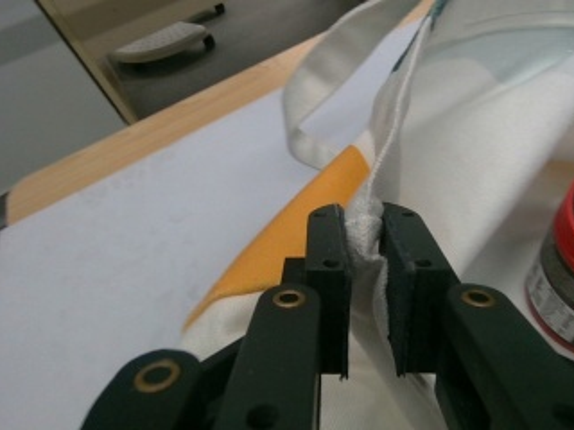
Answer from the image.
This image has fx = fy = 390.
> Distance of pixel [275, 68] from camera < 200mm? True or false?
False.
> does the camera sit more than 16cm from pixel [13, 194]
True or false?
True.
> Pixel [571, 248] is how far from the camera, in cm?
Depth: 14.0cm.
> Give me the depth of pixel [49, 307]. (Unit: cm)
Close to 27.4cm.
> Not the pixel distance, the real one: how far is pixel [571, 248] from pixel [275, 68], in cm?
The distance is about 35.7cm.
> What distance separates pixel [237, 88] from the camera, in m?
Roughly 0.421m.
